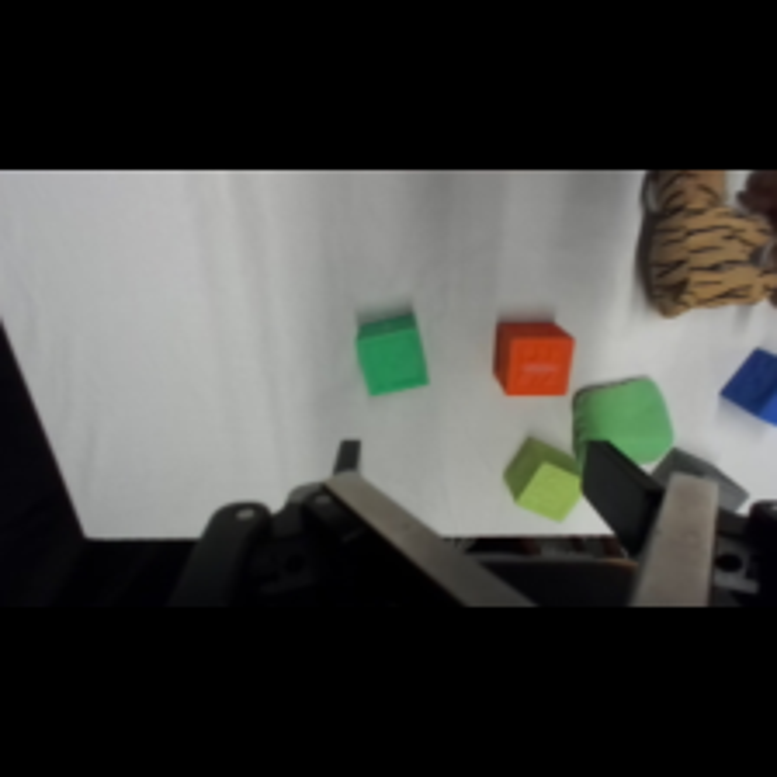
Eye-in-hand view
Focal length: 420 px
**If the striped toy tiger and the red block at pixel (532, 359) were swept rightward together in the camera's view, which of the red block at pixel (532, 359) or the striped toy tiger would be at the back, liable to be bumped from behind?**
The red block

**If the green block at pixel (393, 359) rolls and bumps the red block at pixel (532, 359), does the red block at pixel (532, 359) get pushed right or left as the camera sees it?**
Right

**Does the right side of the frame lie nearer to the green cube at pixel (633, 417) than the left side does?**
Yes

**Scanning upward from the bottom edge of the image, which of the striped toy tiger or the green cube at pixel (633, 417) do you hit last?**
The striped toy tiger

